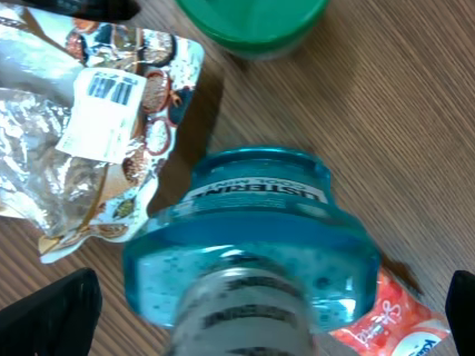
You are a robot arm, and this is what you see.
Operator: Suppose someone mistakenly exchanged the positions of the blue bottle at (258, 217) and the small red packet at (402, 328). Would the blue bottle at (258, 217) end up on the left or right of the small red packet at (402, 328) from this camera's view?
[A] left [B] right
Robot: B
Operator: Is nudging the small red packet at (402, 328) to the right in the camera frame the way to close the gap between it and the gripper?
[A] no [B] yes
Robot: A
